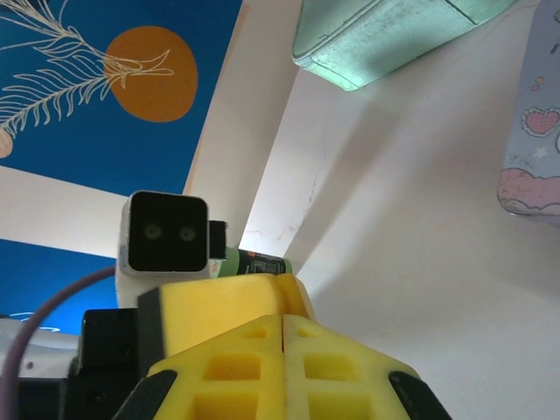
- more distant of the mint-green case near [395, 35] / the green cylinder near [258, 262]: green cylinder
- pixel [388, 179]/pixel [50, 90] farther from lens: pixel [50, 90]
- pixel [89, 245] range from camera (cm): 63.9
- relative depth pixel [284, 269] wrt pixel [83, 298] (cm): -15.5
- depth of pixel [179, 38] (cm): 61.0
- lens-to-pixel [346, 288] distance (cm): 38.3
